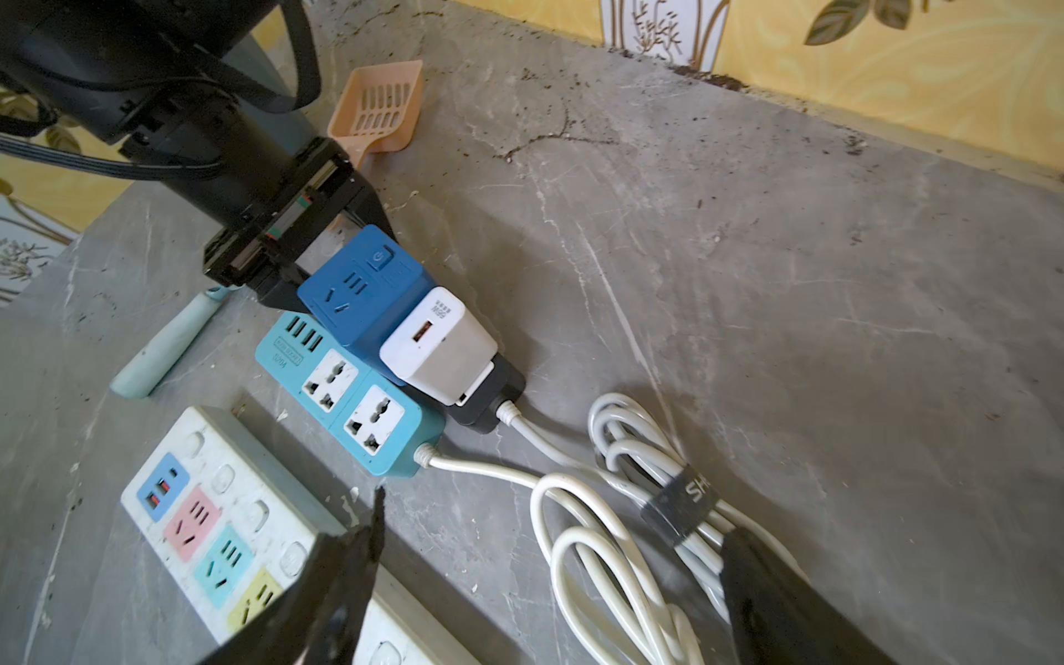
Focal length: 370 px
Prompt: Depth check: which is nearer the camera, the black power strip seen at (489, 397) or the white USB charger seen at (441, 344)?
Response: That's the white USB charger.

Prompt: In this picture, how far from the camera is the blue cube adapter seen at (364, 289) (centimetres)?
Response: Roughly 20.3 centimetres from the viewpoint.

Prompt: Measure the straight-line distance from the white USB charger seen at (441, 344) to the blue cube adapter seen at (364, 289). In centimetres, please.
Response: It's about 5.3 centimetres.

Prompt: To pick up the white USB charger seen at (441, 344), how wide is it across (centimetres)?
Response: My estimate is 5.8 centimetres.

